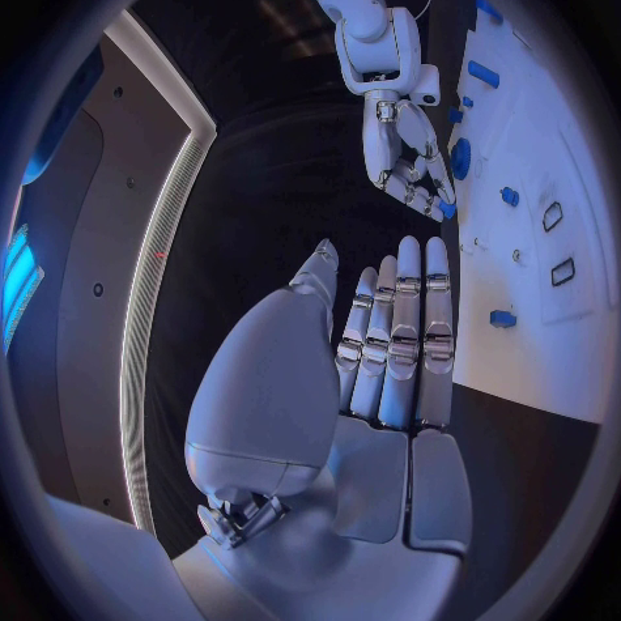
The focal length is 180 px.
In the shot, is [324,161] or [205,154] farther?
[205,154]

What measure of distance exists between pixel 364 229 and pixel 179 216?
126.1 centimetres

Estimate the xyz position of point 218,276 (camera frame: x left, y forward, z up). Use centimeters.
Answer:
(42.8, 76.2, 12.7)

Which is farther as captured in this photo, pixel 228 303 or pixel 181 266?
pixel 181 266

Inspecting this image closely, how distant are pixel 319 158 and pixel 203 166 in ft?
3.44

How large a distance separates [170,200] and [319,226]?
45.78 inches

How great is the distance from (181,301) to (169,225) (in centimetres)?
53.4

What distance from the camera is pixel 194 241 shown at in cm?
89.5

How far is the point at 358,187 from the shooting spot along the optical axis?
2.016 ft

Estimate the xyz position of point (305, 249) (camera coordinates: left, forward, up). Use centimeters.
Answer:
(2.0, 64.0, 18.2)

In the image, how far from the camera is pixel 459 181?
21.7 cm

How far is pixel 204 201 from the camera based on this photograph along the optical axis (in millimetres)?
948

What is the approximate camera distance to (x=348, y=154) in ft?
2.15

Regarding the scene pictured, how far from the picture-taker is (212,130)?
112.3 cm

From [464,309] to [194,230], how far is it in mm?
1250

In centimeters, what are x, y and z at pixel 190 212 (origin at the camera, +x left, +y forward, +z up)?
(83.1, 98.9, 54.0)

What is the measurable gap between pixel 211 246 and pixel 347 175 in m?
0.72

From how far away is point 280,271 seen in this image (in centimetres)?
65.8

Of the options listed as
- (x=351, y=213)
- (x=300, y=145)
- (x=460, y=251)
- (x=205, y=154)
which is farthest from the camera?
(x=205, y=154)

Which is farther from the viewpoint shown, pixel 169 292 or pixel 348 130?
pixel 169 292

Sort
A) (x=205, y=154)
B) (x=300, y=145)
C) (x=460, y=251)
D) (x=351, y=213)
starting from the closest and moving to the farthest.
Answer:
1. (x=460, y=251)
2. (x=351, y=213)
3. (x=300, y=145)
4. (x=205, y=154)

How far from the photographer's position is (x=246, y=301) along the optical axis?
68.4 cm

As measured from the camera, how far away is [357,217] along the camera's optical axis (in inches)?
23.42
